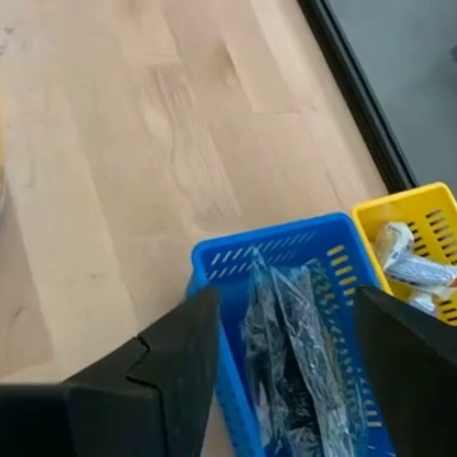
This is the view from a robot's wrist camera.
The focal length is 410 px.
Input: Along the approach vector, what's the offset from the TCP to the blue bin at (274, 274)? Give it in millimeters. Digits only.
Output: 103
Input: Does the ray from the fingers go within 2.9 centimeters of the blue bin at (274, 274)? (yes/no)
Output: no
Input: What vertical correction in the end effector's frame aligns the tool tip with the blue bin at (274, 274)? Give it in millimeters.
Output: down 44
